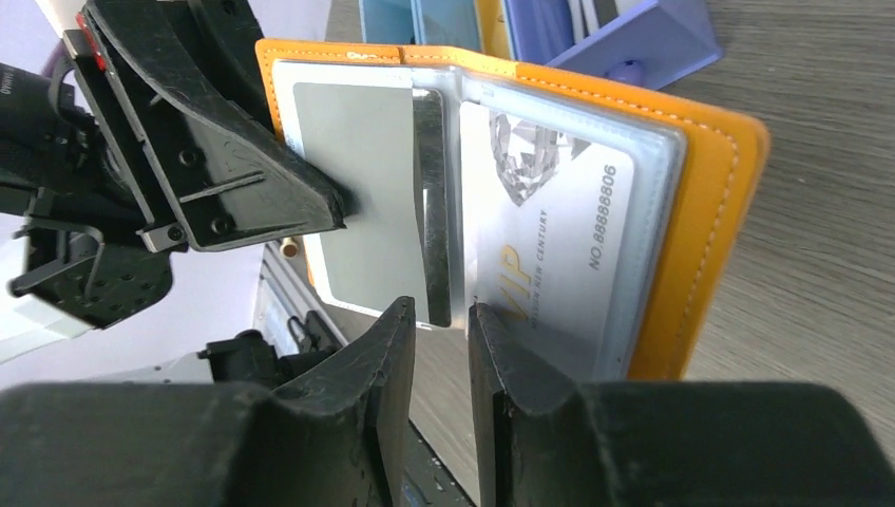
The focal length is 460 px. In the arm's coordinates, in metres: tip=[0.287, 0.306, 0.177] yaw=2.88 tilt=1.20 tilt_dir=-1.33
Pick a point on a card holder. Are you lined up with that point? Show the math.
Card holder: at (564, 100)
Where the gripper would land if lowered vertically: (449, 306)
Error right in the image: about 0.059 m
Error up in the image: about 0.048 m
Image right, in the arm's axes = (cos(yaw), sin(yaw)) = (cos(2.88), sin(2.88)) = (-0.966, 0.259)
Image up, in the arm's axes = (-sin(yaw), cos(yaw)) = (-0.259, -0.966)
Move = error right * image right + error up * image up = 0.059 * (-0.966, 0.259) + 0.048 * (-0.259, -0.966) = (-0.069, -0.031) m
Goal = tip + move = (0.287, 0.306) + (-0.069, -0.031) = (0.218, 0.275) m
Length of the move = sqrt((-0.069)^2 + (-0.031)^2) = 0.076 m
Lined up (within 0.02 m)? 0.076 >= 0.02, so no
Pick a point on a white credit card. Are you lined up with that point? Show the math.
White credit card: at (548, 182)
Where the gripper would land if lowered vertically: (449, 306)
Error right in the image: about 0.051 m
Error up in the image: about 0.031 m
Image right, in the arm's axes = (cos(yaw), sin(yaw)) = (cos(2.88), sin(2.88)) = (-0.966, 0.259)
Image up, in the arm's axes = (-sin(yaw), cos(yaw)) = (-0.259, -0.966)
Move = error right * image right + error up * image up = 0.051 * (-0.966, 0.259) + 0.031 * (-0.259, -0.966) = (-0.057, -0.017) m
Goal = tip + move = (0.287, 0.306) + (-0.057, -0.017) = (0.230, 0.289) m
Length of the move = sqrt((-0.057)^2 + (-0.017)^2) = 0.059 m
Lined up (within 0.02 m)? 0.059 >= 0.02, so no
